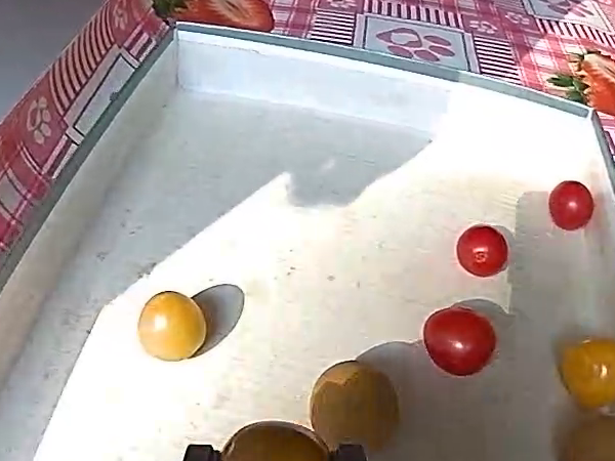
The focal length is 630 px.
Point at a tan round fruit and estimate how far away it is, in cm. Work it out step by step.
Position in the image: (352, 403)
Edge pixels: (310, 406), (399, 406)
Size in the image = 399 − 310 = 89 px
Real size ≈ 2.5 cm
Distance = focal length × real size ÷ size in the image = 630 × 2.5 ÷ 89 = 17.7 cm
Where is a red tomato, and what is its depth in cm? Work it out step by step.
Position in the image: (460, 337)
Edge pixels: (459, 306), (459, 375)
Size in the image = 375 − 306 = 69 px
Real size ≈ 2.2 cm
Distance = focal length × real size ÷ size in the image = 630 × 2.2 ÷ 69 = 20.1 cm
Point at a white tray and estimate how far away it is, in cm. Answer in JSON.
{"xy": [318, 180], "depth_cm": 26.2}
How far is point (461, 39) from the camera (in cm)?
37.0
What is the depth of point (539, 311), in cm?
22.4
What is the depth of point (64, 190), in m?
0.21
